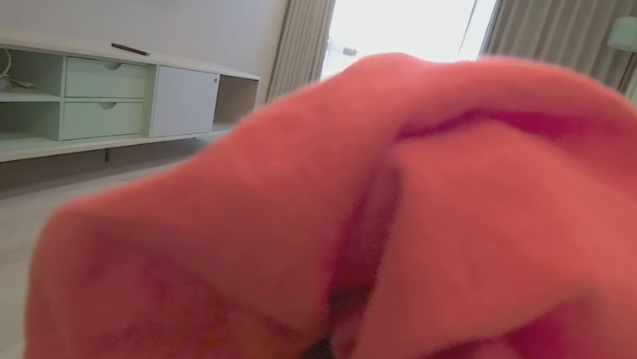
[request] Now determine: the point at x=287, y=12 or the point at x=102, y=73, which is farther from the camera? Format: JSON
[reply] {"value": "point at x=287, y=12"}
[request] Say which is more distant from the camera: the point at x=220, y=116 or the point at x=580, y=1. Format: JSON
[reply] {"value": "point at x=580, y=1"}
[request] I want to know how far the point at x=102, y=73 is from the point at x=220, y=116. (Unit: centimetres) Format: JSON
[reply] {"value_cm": 97}
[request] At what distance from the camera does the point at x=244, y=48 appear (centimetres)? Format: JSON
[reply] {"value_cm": 320}
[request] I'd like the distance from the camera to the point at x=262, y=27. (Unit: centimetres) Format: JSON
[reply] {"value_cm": 335}
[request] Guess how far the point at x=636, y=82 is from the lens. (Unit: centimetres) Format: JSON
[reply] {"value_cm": 292}
